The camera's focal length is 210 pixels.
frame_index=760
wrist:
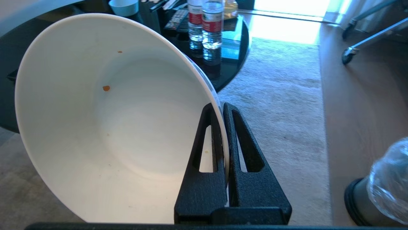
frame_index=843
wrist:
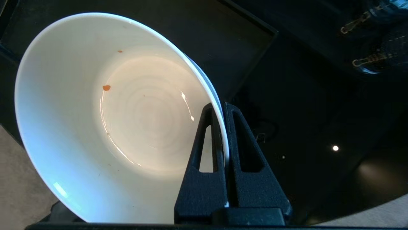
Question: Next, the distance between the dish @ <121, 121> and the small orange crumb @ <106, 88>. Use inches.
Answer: Taking depth into account, the dish @ <121, 121> and the small orange crumb @ <106, 88> are 1.0 inches apart.

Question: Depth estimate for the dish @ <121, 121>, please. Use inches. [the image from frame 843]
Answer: The z-distance from the camera to the dish @ <121, 121> is 6.0 inches.

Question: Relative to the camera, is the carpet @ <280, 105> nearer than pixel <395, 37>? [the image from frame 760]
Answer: Yep

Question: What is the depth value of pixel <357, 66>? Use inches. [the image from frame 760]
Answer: The z-distance from the camera to pixel <357, 66> is 52.6 inches.

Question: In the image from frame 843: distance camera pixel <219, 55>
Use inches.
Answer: The depth of pixel <219, 55> is 10.8 inches.

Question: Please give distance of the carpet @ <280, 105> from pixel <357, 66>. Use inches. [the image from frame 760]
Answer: The carpet @ <280, 105> and pixel <357, 66> sit about 27.3 inches from each other.

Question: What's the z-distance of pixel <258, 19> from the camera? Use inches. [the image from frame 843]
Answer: The distance between the camera and pixel <258, 19> comes out to 10.3 inches.

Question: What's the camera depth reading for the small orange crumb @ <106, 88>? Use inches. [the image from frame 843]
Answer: Along the camera's viewing axis, the small orange crumb @ <106, 88> is 5.7 inches out.

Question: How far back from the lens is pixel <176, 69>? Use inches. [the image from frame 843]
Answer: The image puts pixel <176, 69> at a depth of 5.3 inches.

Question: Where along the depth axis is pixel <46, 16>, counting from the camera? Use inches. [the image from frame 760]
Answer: The distance between the camera and pixel <46, 16> comes out to 34.7 inches.

